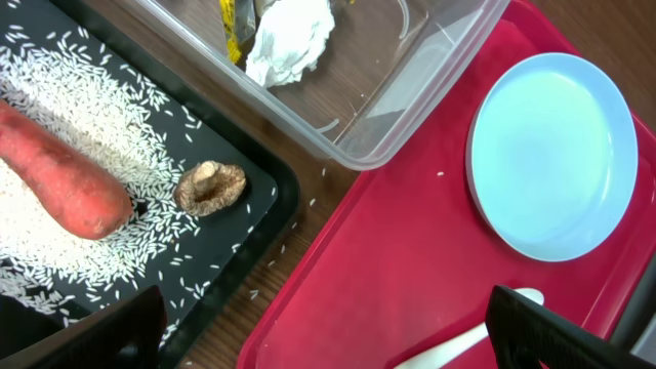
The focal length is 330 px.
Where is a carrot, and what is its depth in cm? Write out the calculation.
Pixel: (83, 196)
Edges: (38, 197), (72, 148)
Size in pixels = √((72 - 38)² + (197 - 148)²) = 60 px
Real size ≈ 3.3 cm
Distance from the camera = focal length · real size / size in pixels = 330 · 3.3 / 60 = 18.1 cm
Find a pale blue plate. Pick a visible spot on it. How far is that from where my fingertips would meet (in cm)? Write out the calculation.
Where the fingertips would meet: pixel (325, 303), depth ≈ 9.5 cm
Pale blue plate: pixel (551, 150), depth ≈ 31.5 cm
Forward = object depth - fingertip depth = 31.5 - 9.5 = 22.0 cm
Right of the fingertips ≈ 21.4 cm
Down from the fingertips ≈ -6.7 cm
Total distance = √(forward² + right² + down²) = √(22.0² + 21.4² + (-6.7)²) = 31.4 cm
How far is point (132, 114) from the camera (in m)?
0.226
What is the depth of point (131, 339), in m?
0.080
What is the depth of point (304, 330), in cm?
25.9
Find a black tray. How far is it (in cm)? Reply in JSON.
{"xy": [231, 144], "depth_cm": 24.3}
